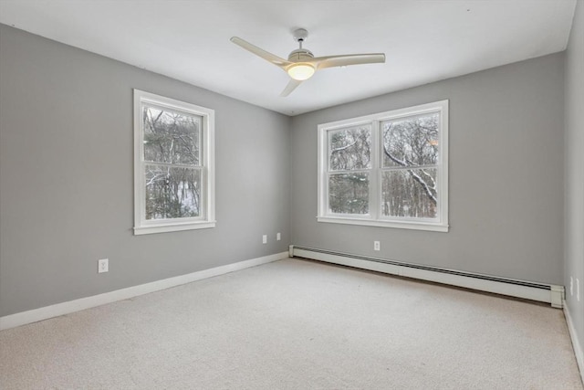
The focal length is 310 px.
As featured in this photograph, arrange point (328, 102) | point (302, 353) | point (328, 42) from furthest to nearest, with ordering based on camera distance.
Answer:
point (328, 102) > point (328, 42) > point (302, 353)

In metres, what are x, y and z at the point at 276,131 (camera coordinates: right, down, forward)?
(-0.25, -1.05, 5.11)

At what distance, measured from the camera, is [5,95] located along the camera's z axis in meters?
2.50

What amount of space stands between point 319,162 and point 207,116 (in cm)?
187

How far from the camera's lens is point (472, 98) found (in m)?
3.49

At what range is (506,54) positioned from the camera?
3.03m

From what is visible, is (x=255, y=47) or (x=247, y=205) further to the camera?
(x=247, y=205)

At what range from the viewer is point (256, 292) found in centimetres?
340

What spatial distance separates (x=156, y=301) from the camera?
312 centimetres

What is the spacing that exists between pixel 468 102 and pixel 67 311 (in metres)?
4.65

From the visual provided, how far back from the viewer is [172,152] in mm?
3785

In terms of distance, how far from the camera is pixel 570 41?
2.60 meters

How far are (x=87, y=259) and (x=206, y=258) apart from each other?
139 cm

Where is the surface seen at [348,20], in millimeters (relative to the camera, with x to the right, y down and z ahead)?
(451, -1401, 2469)

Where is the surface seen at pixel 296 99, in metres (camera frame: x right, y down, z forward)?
(0.06, -1.38, 4.42)

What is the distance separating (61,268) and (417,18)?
3.74m

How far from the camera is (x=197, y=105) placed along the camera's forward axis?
395 centimetres

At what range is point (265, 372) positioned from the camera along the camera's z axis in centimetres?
189

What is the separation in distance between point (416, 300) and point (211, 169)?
292 centimetres

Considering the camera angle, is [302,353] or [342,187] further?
[342,187]

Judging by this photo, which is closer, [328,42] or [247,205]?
[328,42]

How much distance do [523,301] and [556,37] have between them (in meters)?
2.49

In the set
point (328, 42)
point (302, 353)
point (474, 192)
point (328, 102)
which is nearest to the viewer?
point (302, 353)
